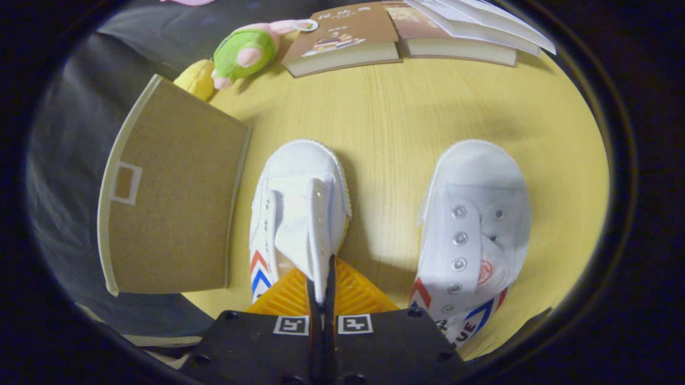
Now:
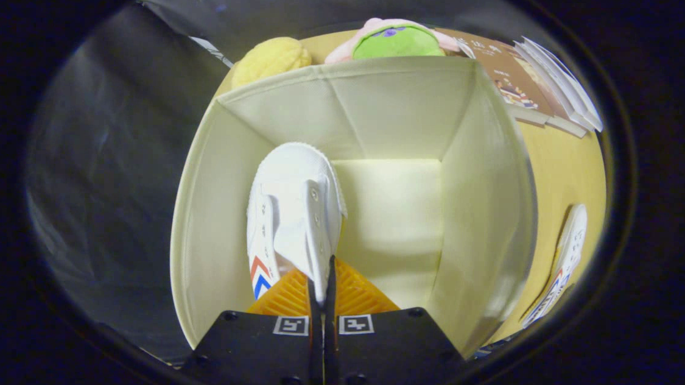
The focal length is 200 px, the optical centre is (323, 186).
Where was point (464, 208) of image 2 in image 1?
[201, 155]
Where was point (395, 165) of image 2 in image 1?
hidden
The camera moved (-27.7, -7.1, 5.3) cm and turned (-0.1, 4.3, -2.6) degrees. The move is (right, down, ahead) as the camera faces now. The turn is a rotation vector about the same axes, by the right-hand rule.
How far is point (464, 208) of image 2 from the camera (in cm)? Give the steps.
Same point in image 1: (201, 155)
Lens distortion: too large to triangulate
Estimated depth ≈ 14.0 cm
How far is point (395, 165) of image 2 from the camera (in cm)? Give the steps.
Same point in image 1: hidden, so can't triangulate
Estimated depth ≈ 23.3 cm
